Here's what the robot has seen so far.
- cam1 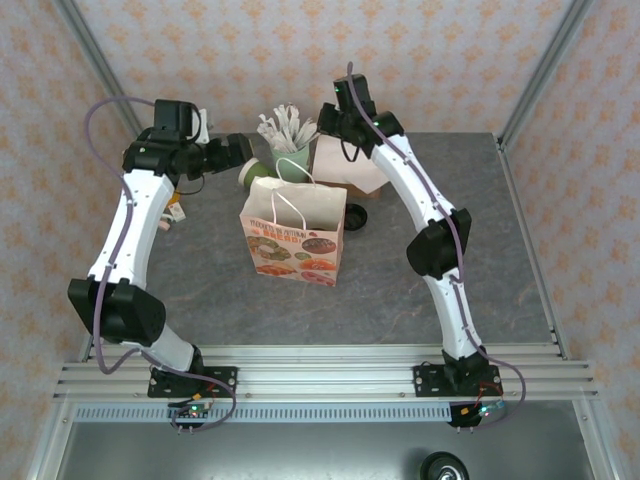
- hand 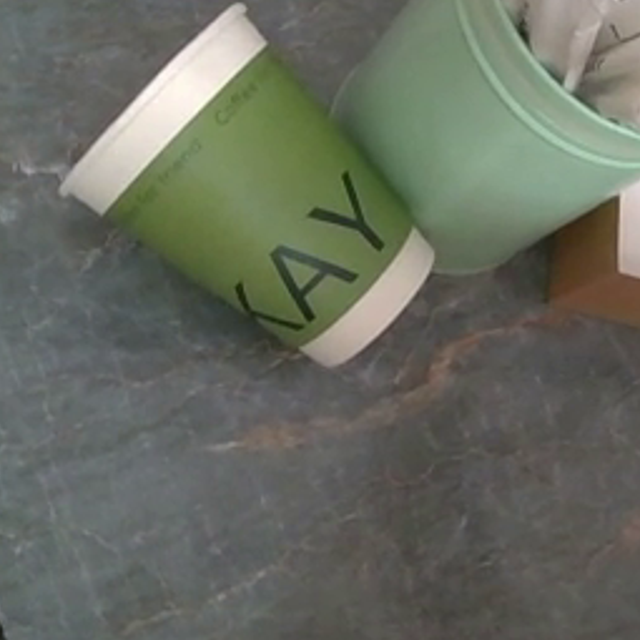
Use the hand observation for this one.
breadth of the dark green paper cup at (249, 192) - 7.1 cm
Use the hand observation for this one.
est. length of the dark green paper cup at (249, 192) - 11.2 cm
